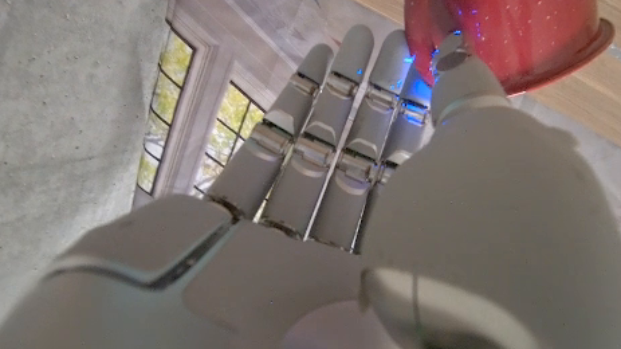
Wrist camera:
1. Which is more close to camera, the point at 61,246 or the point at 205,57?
The point at 205,57 is nearer the lens.
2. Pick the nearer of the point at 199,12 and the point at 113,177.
The nearer one is the point at 199,12.
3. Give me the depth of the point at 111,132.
736 mm.
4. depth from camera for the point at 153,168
Its depth is about 658 mm.
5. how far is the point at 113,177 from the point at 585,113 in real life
1041 mm
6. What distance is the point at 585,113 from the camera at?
480 mm.
